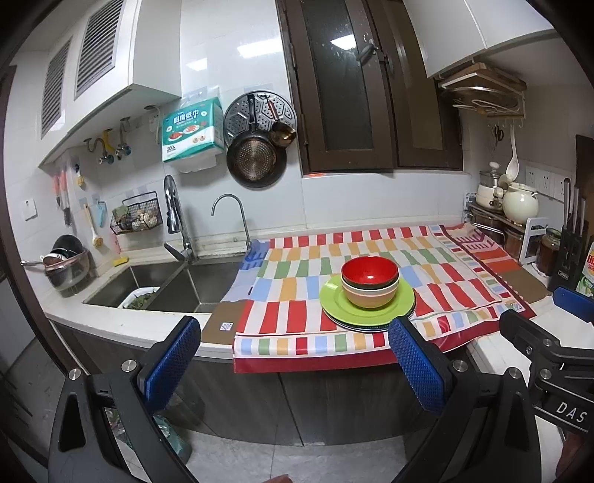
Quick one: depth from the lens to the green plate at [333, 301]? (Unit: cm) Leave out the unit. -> 48
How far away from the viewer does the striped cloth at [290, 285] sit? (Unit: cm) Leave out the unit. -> 60
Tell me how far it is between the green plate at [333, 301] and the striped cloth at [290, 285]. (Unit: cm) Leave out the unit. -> 15
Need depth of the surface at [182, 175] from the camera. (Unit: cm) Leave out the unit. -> 82
